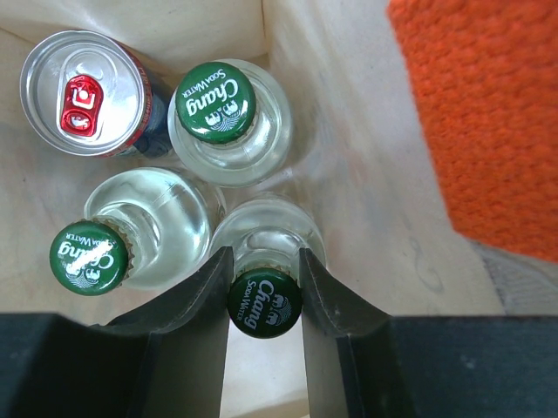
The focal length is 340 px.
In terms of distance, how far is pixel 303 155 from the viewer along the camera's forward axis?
0.23 m

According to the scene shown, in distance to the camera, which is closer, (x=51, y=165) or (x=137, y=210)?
(x=137, y=210)

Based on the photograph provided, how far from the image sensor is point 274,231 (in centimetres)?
14.8

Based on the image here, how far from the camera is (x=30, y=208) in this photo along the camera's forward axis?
0.15 m

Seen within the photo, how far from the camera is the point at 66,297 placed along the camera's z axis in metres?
0.16

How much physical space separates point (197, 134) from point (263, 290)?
0.186ft

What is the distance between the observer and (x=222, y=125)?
0.11m

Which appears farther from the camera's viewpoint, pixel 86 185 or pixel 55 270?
pixel 86 185

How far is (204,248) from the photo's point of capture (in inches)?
7.13

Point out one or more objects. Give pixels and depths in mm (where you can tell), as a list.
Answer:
- clear bottle [215,102]
- can [79,91]: 143 mm

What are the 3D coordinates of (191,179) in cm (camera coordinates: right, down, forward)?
(-4.9, -1.8, 18.5)

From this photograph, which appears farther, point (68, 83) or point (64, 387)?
point (68, 83)

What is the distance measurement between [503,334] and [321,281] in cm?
7.3

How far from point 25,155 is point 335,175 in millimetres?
143

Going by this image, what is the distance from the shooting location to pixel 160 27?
0.418ft

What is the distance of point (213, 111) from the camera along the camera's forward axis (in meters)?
0.11

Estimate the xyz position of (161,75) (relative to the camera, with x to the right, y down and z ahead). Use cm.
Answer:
(-6.0, -6.9, 17.0)

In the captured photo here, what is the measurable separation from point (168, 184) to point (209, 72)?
0.240ft
